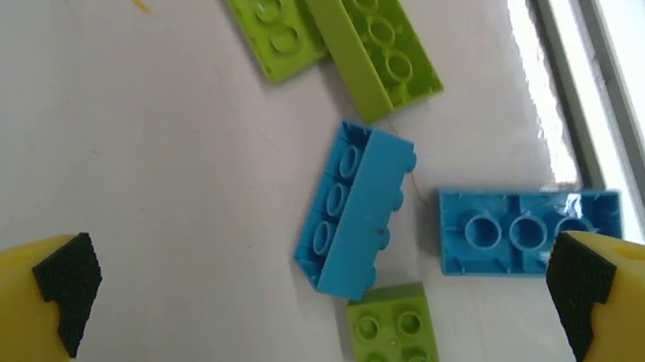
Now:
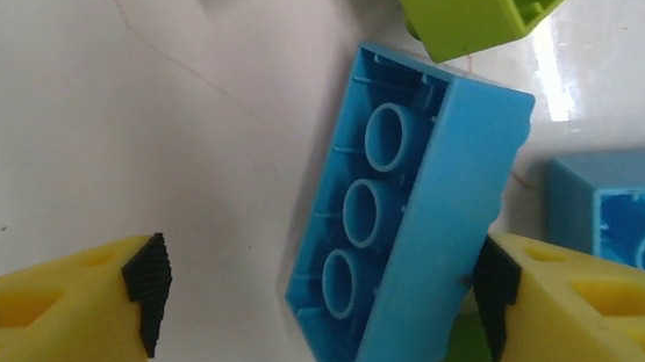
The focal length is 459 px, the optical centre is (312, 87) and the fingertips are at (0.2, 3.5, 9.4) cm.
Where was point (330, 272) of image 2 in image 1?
[318, 233]
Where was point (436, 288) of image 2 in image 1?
[365, 232]
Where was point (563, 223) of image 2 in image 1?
[438, 221]
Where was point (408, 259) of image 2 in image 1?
[350, 215]
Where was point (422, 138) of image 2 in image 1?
[360, 157]
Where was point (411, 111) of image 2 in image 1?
[358, 148]
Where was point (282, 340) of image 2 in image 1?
[290, 293]
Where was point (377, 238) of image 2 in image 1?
[338, 207]
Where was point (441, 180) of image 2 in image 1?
[368, 176]
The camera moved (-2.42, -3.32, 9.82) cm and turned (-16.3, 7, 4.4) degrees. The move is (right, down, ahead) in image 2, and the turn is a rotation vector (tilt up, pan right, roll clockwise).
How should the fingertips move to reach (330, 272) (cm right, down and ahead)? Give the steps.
Same point in image 1: (318, 233)
Lens distortion: small
Corrected for the turn = (318, 233) rotated by (16.3, -7, -4.4) degrees = (268, 99)
Disparity in y = 99 − 272 = -173 px
Pixels from centre = 99 − 87 = 12 px
Depth = (focal length × move down − pixels from centre × move ahead) / disparity = (459 × (-3.32) − 12 × 9.82) / (-173) = (-1523.88 − 117.84) / (-173) = -1641.72 / (-173) = 9.5 cm
Right of the camera = (x − centre x) × depth / focal length = (330 − 312) × 9.5 / 459 = 0.4 cm
Down from the camera = (y − centre y) × depth / focal length = (272 − 87) × 9.5 / 459 = 3.8 cm
From the fingertips = (right, down, depth) − fingertips = (0.4, 3.8, 9.5) − (0.2, 3.5, 9.4) = (0.2, 0.3, 0.1) cm
Between the fingers? yes
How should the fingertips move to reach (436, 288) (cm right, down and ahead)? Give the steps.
Same point in image 1: (365, 232)
Lens distortion: small
Corrected for the turn = (365, 232) rotated by (16.3, -7, -4.4) degrees = (313, 94)
Disparity in y = 94 − 288 = -194 px
Pixels from centre = 94 − 87 = 7 px
Depth = (focal length × move down − pixels from centre × move ahead) / disparity = (459 × (-3.32) − 7 × 9.82) / (-194) = (-1523.88 − 68.74) / (-194) = -1592.62 / (-194) = 8.2 cm
Right of the camera = (x − centre x) × depth / focal length = (436 − 312) × 8.2 / 459 = 2.2 cm
Down from the camera = (y − centre y) × depth / focal length = (288 − 87) × 8.2 / 459 = 3.6 cm
From the fingertips = (right, down, depth) − fingertips = (2.2, 3.6, 8.2) − (0.2, 3.5, 9.4) = (2.0, 0.1, -1.2) cm
Between the fingers? maybe
